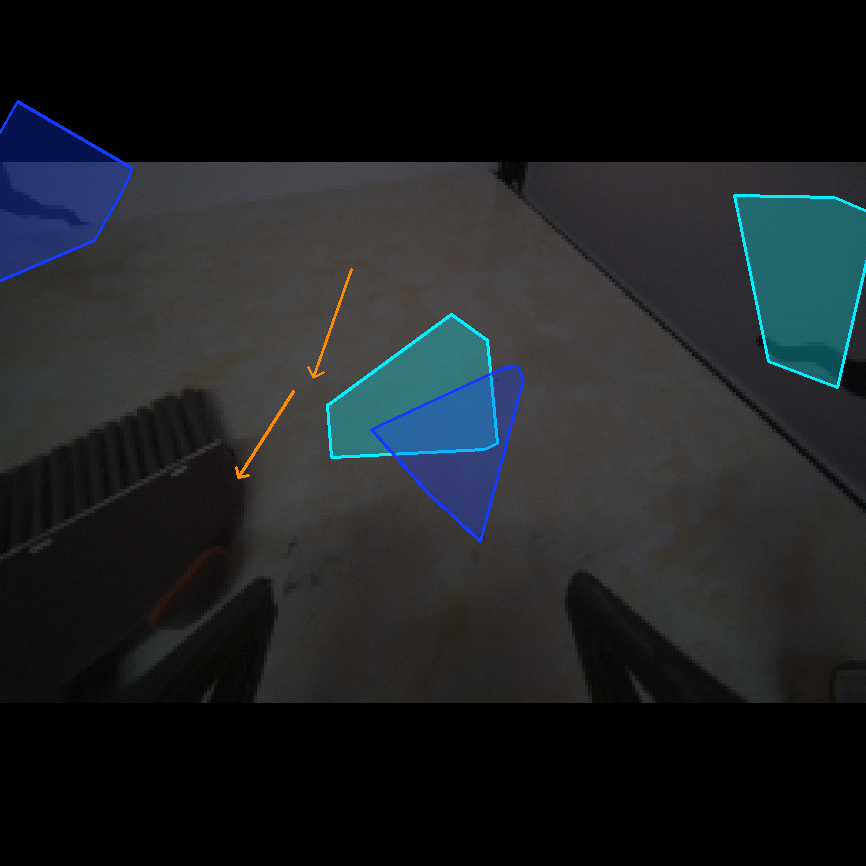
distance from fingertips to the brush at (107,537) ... 14.1 centimeters
